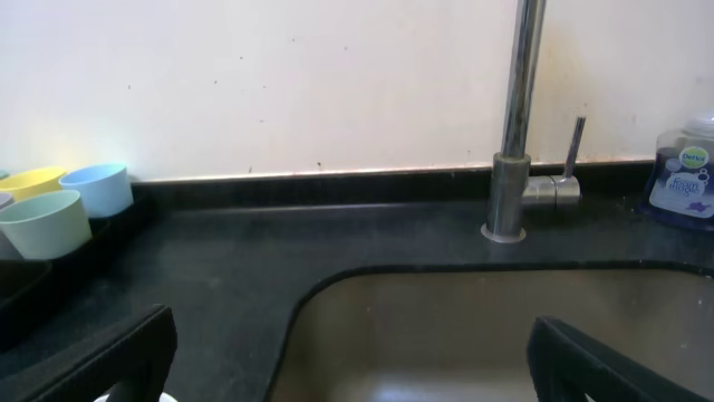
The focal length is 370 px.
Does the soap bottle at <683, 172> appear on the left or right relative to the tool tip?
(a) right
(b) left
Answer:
(a)
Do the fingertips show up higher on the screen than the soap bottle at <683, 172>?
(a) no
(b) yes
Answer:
(a)
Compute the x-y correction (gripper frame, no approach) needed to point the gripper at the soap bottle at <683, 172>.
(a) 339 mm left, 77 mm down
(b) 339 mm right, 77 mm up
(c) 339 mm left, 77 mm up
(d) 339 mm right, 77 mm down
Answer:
(d)
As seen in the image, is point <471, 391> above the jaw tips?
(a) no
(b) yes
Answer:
(a)
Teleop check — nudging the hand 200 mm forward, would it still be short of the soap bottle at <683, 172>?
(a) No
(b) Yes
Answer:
(b)
